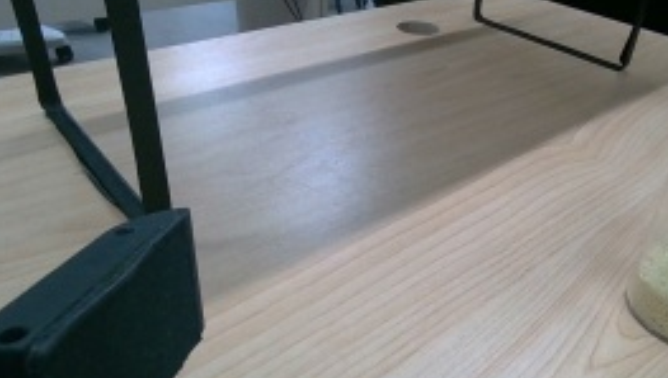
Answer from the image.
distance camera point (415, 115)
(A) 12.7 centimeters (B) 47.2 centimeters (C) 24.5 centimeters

B

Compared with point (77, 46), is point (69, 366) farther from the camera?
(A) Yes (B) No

B

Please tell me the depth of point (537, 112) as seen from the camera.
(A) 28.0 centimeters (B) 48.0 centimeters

B

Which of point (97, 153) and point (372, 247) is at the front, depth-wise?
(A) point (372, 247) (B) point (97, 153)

A

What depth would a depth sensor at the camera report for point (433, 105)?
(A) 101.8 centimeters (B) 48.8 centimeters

B

